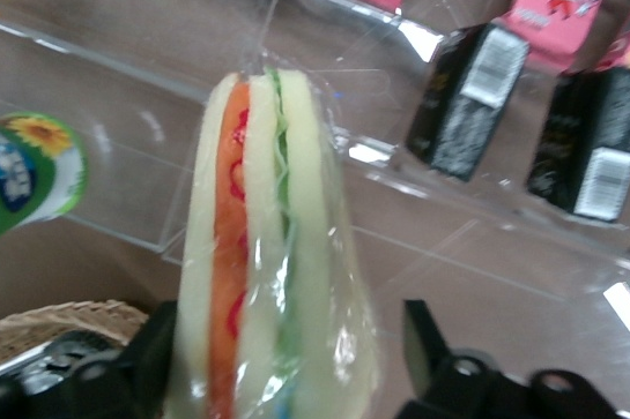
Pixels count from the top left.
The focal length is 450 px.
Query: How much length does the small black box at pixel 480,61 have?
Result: approximately 7.1 cm
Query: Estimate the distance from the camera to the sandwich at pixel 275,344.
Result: approximately 12.6 cm
